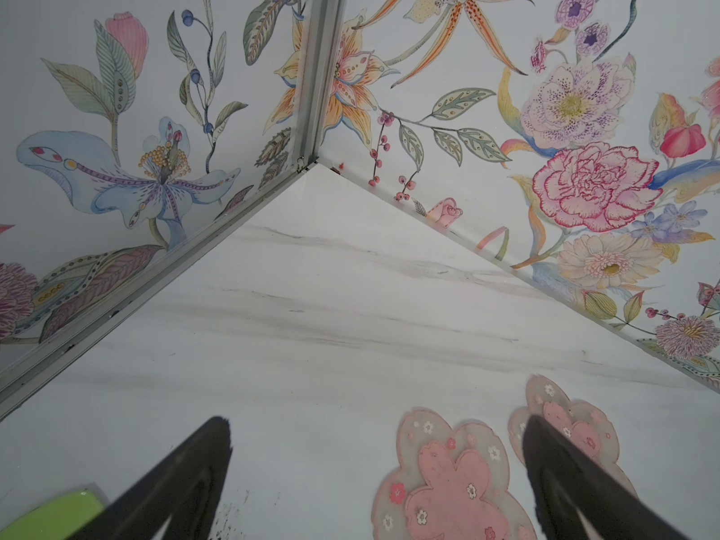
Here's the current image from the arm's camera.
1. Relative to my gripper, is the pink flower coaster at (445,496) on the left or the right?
right
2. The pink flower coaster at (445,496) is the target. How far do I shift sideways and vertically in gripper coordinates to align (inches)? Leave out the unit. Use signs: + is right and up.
(2.5, -8.4)
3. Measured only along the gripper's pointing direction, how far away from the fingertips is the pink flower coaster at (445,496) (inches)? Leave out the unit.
3.8
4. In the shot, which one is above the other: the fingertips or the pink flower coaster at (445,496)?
the fingertips
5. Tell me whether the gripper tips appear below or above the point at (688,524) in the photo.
above
